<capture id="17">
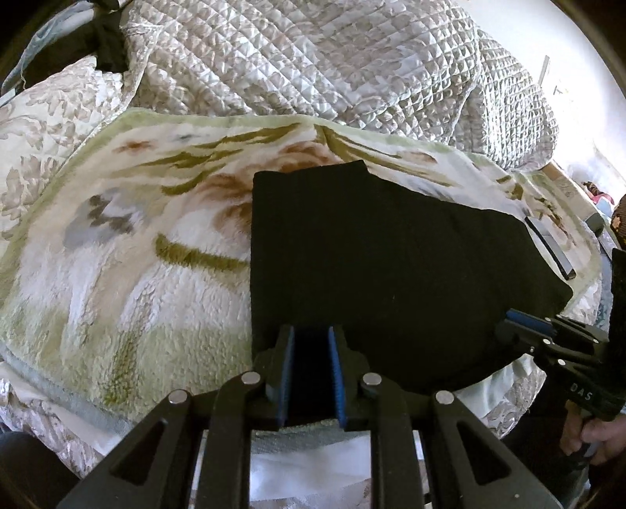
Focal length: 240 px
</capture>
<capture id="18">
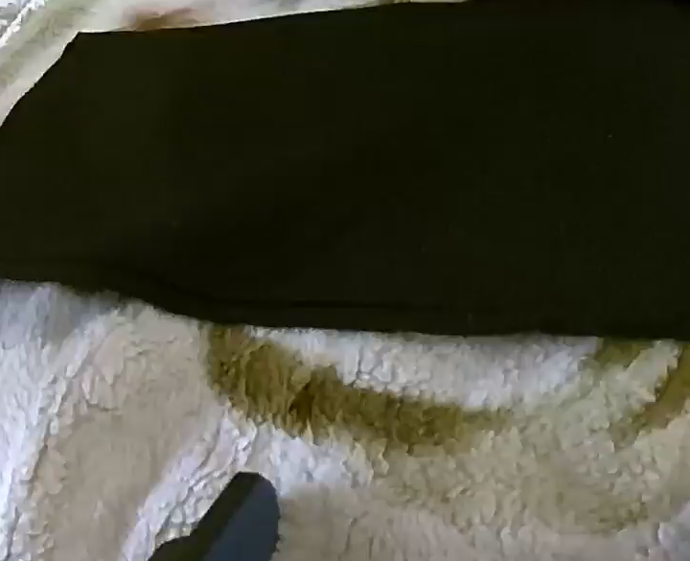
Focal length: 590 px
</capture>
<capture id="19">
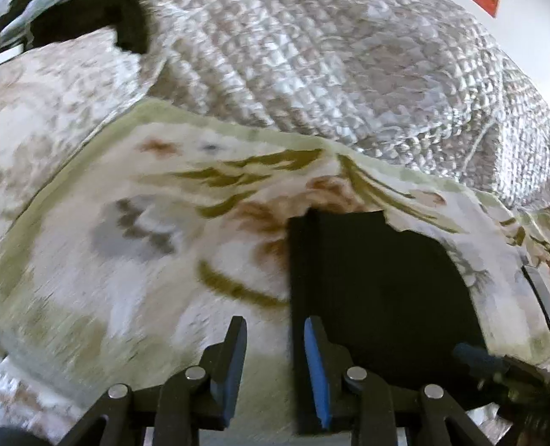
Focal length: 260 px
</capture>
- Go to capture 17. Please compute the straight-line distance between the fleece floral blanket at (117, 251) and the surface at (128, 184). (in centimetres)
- 10.4 centimetres
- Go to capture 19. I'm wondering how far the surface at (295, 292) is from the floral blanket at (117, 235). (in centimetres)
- 16.3 centimetres
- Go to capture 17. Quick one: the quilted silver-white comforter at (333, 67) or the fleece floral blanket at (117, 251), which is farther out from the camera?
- the quilted silver-white comforter
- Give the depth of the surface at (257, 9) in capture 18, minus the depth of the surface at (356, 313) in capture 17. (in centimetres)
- 14.9 centimetres
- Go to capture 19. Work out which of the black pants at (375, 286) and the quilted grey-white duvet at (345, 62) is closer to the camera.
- the black pants
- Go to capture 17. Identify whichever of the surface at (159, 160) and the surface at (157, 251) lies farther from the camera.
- the surface at (159, 160)
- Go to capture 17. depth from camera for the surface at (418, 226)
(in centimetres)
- 20.2 centimetres
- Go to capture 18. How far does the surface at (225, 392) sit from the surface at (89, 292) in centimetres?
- 5.7 centimetres
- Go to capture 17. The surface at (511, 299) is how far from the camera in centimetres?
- 16.6 centimetres
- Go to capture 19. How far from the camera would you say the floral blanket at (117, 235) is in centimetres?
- 19.9 centimetres
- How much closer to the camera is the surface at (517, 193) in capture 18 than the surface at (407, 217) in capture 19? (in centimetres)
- 20.9 centimetres
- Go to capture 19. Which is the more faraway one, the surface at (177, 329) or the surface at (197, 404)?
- the surface at (177, 329)
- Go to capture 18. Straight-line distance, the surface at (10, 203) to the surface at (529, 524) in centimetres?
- 19.9 centimetres
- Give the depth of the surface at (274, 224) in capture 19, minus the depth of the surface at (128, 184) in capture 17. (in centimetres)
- 9.3 centimetres
